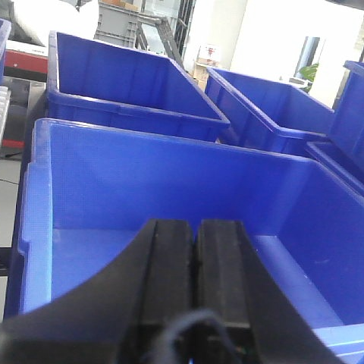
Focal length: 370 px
How far back from the lens is the spot at pixel column 99, row 61? Reply in plain English. Maybe 103.2 cm.
How far back from the lens is the large deep bright-blue plastic box at column 180, row 190? Reply in plain English. Maybe 59.7 cm.
How far back from the lens is the spot at pixel column 298, row 151? Reply in plain English. Maybe 76.2 cm.
How far back from the lens is the spot at pixel column 190, row 246? Reply in plain English. Maybe 10.4 cm.
